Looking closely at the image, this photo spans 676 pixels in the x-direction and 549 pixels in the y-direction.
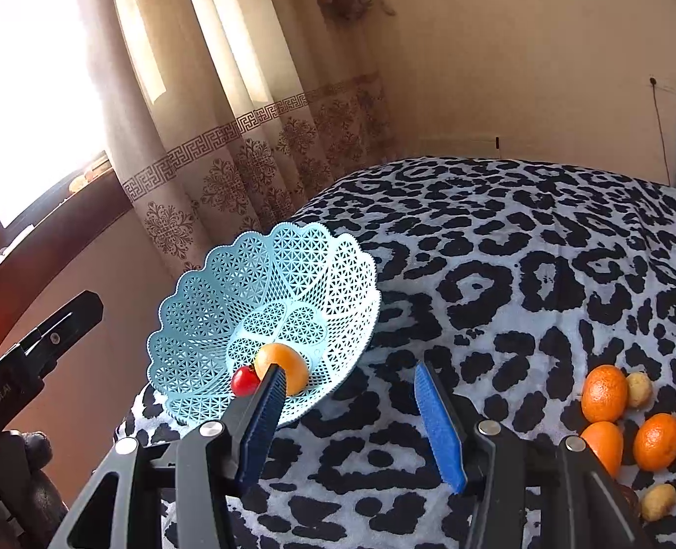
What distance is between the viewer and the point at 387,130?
1.55 meters

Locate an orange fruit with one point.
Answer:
(289,361)

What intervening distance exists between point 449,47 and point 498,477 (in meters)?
1.67

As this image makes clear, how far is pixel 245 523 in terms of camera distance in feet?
0.48

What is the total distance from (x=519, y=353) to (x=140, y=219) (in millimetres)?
718

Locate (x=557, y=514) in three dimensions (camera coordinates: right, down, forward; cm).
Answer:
(5.0, 5.4, 3.9)

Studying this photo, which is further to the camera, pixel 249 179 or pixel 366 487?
pixel 249 179

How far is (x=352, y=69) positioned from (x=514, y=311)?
1.45m

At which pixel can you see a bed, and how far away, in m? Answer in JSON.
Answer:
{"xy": [526, 272], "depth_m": 0.243}

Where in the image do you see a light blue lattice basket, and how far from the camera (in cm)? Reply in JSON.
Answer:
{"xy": [205, 322], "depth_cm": 29.5}

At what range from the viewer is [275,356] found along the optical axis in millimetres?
219

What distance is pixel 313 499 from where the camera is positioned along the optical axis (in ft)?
0.52

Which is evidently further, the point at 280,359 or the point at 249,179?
the point at 249,179

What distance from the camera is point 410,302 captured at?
0.881 ft

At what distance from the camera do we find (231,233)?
0.71m

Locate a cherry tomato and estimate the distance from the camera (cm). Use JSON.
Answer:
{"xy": [243, 381], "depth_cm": 22.6}

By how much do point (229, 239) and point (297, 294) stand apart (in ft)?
1.54

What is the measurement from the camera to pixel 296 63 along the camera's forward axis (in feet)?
2.98

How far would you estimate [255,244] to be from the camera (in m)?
0.32

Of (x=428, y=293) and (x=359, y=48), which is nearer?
(x=428, y=293)

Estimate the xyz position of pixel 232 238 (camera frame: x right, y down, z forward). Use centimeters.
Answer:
(-25.9, -9.0, 71.7)
